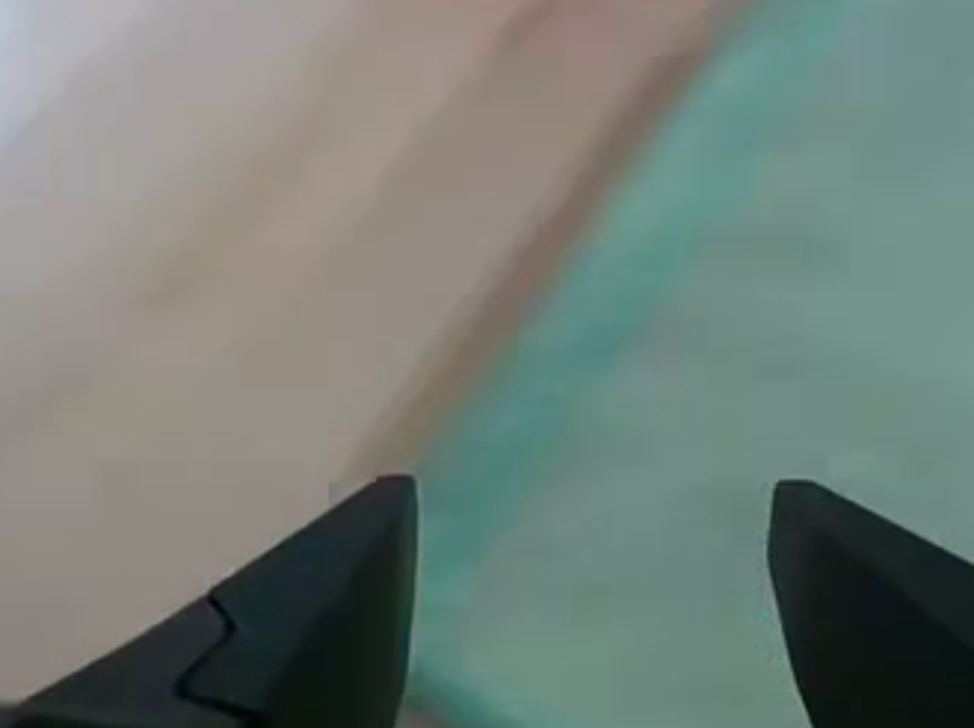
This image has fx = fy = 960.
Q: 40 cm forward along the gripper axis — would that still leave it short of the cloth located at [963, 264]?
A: No.
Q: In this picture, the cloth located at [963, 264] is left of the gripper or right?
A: Right.
